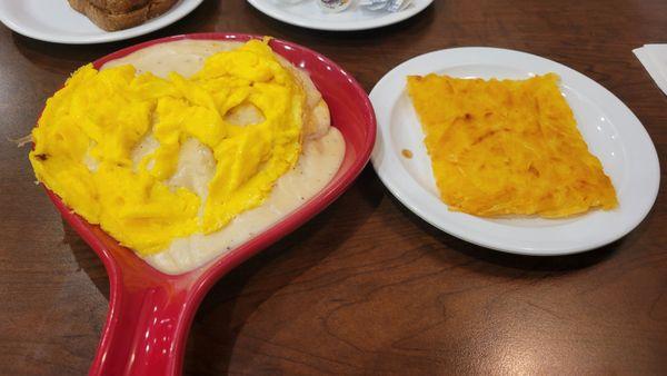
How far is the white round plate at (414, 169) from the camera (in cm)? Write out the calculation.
Edges: (371, 155), (658, 155)
Real size ≈ 19.1 cm
Size in pixels = 658 - 371 = 287 px
Focal length ≈ 510 px
Distance = focal length · real size / size in pixels = 510 · 19.1 / 287 = 33.9 cm
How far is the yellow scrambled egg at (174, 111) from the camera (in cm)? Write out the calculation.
Edges: (30, 152), (302, 150)
Real size ≈ 15.1 cm
Size in pixels = √((302 - 30)² + (152 - 150)²) = 272 px
Distance = focal length · real size / size in pixels = 510 · 15.1 / 272 = 28.3 cm
